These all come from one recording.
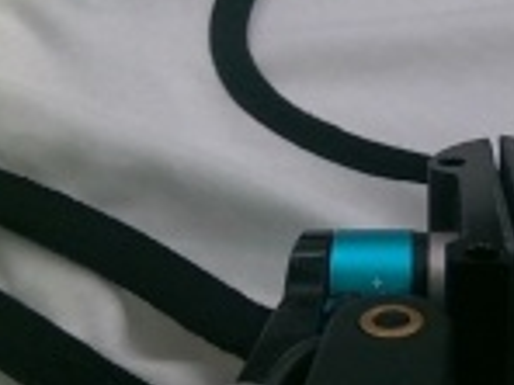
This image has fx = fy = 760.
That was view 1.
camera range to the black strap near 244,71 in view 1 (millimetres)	185
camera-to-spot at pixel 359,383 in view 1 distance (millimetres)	65
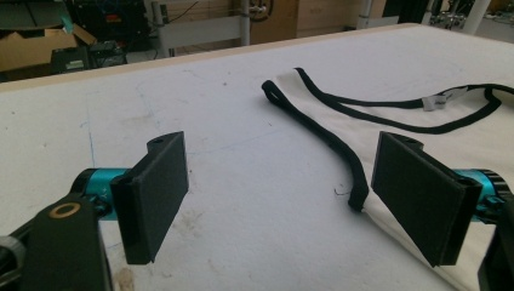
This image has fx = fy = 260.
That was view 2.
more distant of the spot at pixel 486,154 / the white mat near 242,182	spot at pixel 486,154
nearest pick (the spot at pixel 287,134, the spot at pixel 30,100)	spot at pixel 287,134
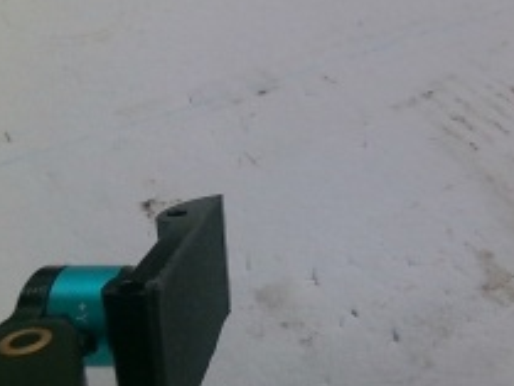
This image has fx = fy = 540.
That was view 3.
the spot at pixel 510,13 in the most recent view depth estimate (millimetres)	305
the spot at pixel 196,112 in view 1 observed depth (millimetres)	179
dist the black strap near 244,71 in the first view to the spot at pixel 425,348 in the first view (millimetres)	126
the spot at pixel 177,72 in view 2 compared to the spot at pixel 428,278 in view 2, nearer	spot at pixel 428,278 in view 2
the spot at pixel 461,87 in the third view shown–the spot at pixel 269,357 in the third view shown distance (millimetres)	166
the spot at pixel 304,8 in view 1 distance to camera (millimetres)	206
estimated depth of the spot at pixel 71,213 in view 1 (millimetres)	151
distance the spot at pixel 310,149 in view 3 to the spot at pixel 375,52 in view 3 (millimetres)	82
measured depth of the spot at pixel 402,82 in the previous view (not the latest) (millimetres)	324
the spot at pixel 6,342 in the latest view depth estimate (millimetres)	72
